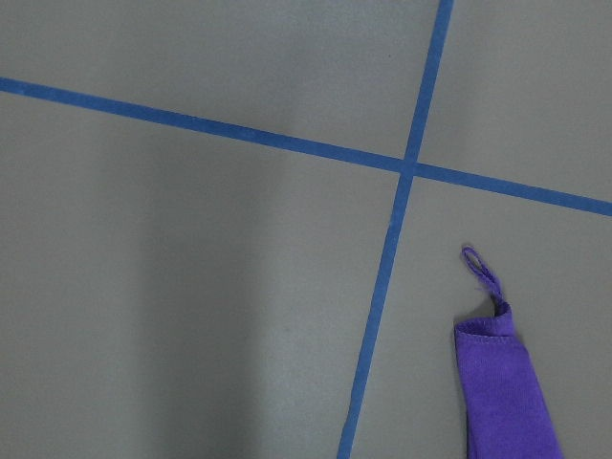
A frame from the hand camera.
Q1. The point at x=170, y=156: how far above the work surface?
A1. 0.0 cm

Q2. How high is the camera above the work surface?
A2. 32.7 cm

